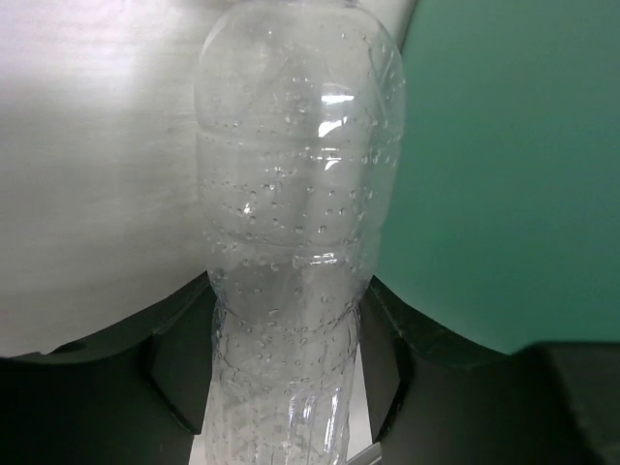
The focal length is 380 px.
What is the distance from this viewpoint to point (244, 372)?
0.150 m

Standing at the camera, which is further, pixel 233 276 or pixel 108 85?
pixel 233 276

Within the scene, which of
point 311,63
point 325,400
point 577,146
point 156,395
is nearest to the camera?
point 156,395

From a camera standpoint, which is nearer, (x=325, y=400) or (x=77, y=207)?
(x=77, y=207)

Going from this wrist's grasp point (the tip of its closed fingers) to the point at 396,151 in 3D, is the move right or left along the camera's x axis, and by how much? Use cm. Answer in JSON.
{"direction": "right", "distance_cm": 4.8}

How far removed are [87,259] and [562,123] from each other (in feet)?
0.510

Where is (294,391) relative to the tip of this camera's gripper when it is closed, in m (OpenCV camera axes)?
(0.002, 0.045, 0.002)

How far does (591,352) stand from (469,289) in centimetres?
11.9

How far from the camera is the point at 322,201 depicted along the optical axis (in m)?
0.146

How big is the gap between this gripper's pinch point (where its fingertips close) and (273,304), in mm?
12

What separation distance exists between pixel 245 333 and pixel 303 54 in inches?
4.16

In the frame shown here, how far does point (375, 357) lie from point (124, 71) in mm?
110

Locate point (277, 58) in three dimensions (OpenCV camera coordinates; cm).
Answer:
(-0.9, -6.2, 13.2)

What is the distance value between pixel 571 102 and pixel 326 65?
0.078m

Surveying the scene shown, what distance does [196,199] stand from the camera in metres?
0.139

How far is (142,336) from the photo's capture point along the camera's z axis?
0.081 metres

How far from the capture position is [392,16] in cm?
15.7

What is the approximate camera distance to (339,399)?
161mm

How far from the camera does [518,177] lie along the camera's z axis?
12.5 cm

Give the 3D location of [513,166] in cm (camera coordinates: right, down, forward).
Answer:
(7.1, -2.3, 12.6)

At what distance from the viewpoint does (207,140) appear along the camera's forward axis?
13.2 cm

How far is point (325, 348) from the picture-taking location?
0.148 metres

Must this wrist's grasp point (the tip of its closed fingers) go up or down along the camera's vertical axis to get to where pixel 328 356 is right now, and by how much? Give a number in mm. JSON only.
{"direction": "down", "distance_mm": 30}

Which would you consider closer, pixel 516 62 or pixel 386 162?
pixel 516 62

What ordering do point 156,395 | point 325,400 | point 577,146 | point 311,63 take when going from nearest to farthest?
1. point 156,395
2. point 577,146
3. point 311,63
4. point 325,400

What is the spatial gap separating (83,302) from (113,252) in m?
0.021

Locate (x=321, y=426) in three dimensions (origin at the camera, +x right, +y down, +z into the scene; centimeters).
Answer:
(0.8, 8.0, 15.9)
